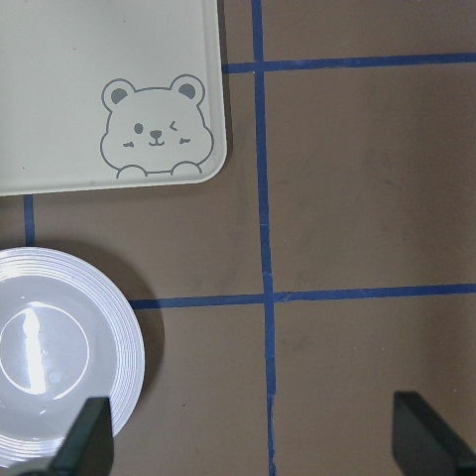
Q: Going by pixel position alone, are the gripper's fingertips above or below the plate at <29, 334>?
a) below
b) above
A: a
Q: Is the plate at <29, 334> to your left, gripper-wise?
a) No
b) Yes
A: b
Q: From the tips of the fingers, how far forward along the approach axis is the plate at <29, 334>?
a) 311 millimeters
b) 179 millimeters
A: a
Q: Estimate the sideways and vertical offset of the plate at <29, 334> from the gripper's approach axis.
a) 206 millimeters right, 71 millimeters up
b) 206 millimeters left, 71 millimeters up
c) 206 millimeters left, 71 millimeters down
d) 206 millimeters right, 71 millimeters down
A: c
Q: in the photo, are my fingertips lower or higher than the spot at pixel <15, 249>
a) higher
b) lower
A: b
